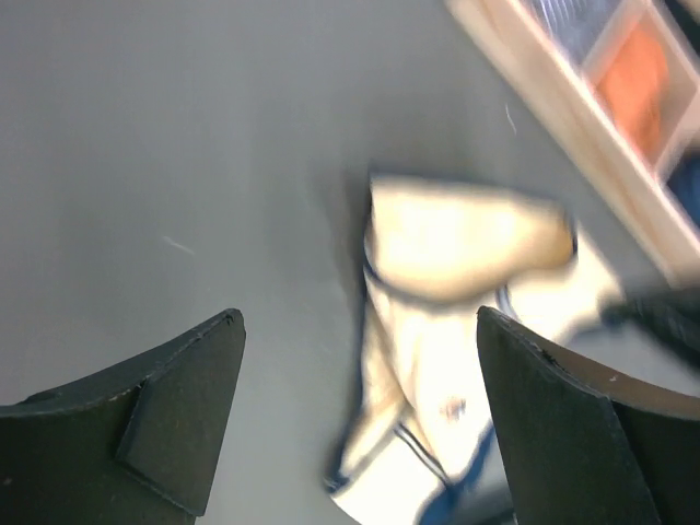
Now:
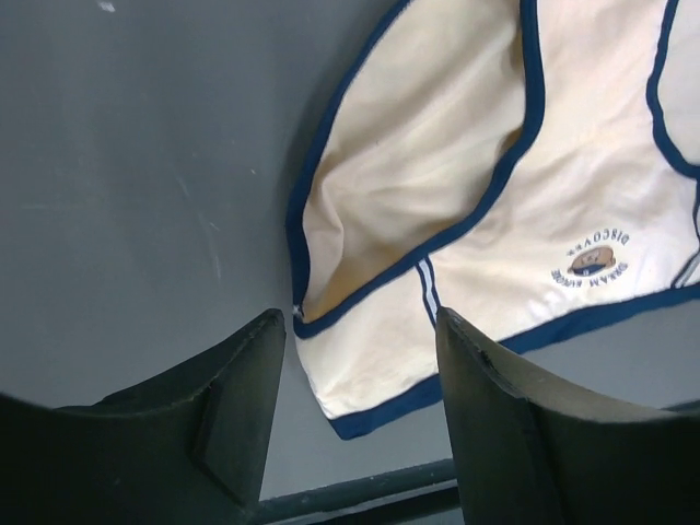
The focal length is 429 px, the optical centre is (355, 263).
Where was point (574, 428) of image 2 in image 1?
on the gripper
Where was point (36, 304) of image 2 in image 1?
hidden
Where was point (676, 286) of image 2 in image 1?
hidden
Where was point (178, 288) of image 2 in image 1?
hidden
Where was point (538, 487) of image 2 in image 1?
on the gripper
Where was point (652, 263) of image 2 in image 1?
hidden
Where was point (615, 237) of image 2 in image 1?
hidden
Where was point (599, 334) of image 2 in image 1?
hidden
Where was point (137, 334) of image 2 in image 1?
hidden
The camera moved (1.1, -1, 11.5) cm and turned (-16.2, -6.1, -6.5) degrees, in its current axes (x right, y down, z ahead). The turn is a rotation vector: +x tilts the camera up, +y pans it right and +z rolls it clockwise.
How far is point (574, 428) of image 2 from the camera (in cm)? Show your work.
Match in image 1: it moves with the camera, so can't triangulate
Estimated depth ≈ 5.1 cm
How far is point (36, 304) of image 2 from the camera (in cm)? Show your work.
Match in image 1: hidden, so can't triangulate
Estimated depth ≈ 16.4 cm
